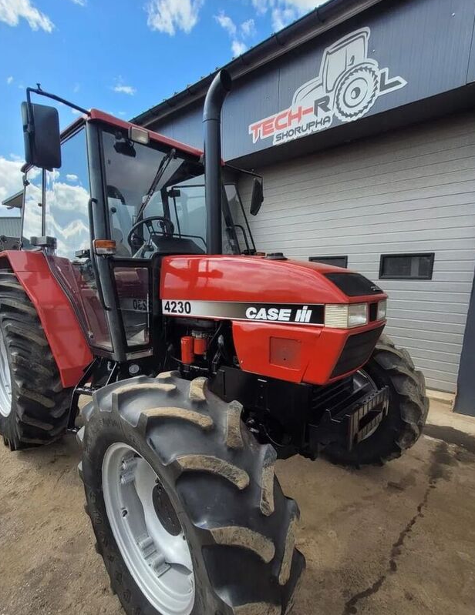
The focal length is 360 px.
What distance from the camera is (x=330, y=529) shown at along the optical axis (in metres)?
1.93

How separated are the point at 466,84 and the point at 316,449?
3891 mm

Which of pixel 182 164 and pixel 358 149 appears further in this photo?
pixel 358 149

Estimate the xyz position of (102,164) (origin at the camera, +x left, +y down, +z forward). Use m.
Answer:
(0.76, -0.80, 2.05)

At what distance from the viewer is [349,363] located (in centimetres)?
163

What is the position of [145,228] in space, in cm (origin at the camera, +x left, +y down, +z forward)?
(57, -48, 223)

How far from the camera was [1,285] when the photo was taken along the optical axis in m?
2.53

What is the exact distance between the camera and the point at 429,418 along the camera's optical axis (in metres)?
3.62

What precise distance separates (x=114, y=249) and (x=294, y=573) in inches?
64.9

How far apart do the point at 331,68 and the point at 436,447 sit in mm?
4421

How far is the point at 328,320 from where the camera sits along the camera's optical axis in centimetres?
148

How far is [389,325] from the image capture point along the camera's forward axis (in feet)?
15.7

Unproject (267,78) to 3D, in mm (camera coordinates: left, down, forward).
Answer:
(-427, -3228, 5241)

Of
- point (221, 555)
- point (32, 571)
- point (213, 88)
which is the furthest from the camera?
point (213, 88)

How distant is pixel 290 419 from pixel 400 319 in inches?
139

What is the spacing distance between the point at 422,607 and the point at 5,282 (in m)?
3.07

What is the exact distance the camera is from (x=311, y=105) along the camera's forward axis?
4785 millimetres

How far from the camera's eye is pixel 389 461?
7.91ft

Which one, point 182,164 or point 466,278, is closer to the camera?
point 182,164

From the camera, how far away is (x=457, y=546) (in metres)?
1.83

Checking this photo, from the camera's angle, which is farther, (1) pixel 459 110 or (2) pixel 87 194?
(1) pixel 459 110

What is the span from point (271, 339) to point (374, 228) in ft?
12.8

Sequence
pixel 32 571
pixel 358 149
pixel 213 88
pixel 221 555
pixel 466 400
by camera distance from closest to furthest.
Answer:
pixel 221 555, pixel 32 571, pixel 213 88, pixel 466 400, pixel 358 149
